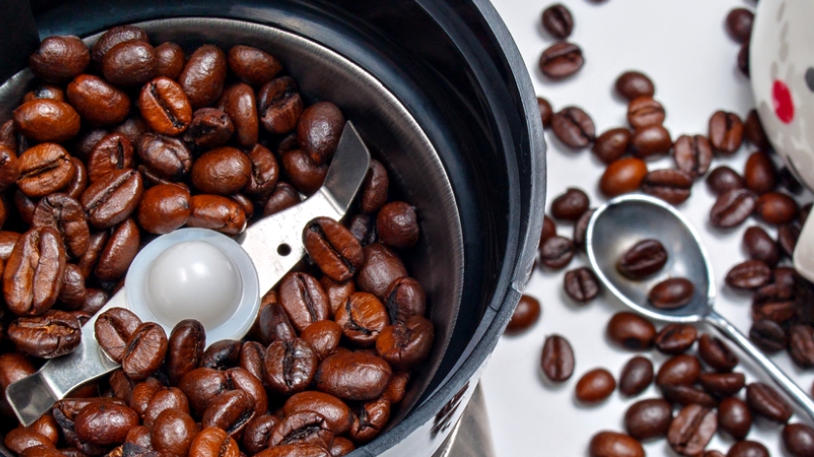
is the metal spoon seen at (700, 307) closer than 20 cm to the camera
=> no
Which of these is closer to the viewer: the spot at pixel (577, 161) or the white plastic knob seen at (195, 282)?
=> the white plastic knob seen at (195, 282)
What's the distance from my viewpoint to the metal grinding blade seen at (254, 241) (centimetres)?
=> 28.6 cm
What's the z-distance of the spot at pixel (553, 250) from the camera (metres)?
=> 0.377 m
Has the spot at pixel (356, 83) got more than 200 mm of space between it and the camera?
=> yes
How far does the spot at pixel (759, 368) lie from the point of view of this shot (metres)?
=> 0.373 m
